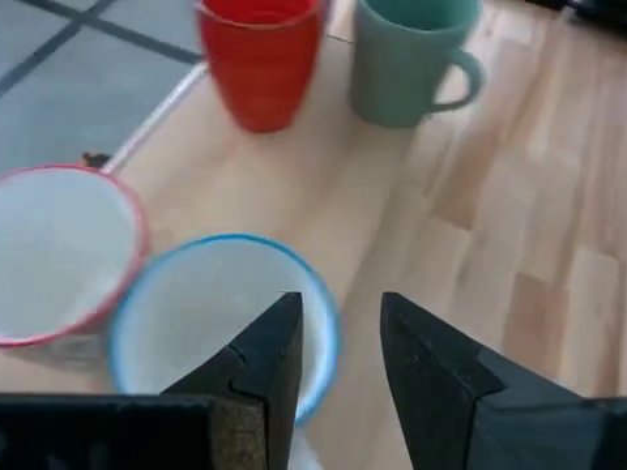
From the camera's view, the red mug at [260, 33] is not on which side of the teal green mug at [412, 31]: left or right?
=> Right
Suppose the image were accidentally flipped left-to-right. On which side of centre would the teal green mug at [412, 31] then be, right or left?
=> Left
